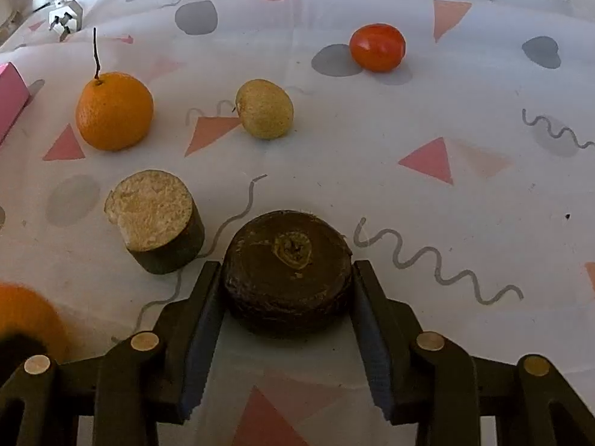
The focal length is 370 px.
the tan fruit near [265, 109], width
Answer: 0.9in
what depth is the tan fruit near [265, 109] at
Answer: 6.2in
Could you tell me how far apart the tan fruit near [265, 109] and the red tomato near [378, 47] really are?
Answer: 3.0in
